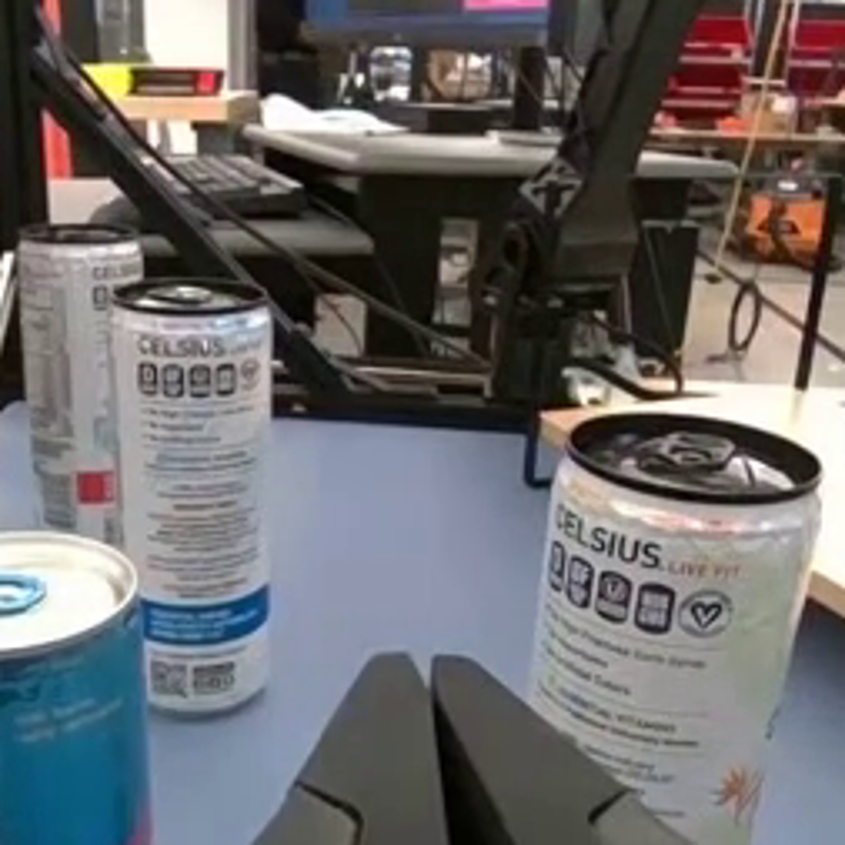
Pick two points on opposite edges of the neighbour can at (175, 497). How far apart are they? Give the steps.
Real size ≈ 4.9 cm
Opposite edges: (125, 497), (262, 497)
Size in pixels = 262 − 125 = 137 px
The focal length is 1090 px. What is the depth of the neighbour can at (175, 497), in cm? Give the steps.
Depth = focal length × real size ÷ size in pixels = 1090 × 4.9 ÷ 137 = 39.0 cm
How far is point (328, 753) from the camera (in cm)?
8.2
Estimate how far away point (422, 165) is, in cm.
127.0
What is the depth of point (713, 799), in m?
0.251
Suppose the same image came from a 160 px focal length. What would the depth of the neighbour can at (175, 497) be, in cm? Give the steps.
Depth = focal length × real size ÷ size in pixels = 160 × 4.9 ÷ 137 = 5.7 cm
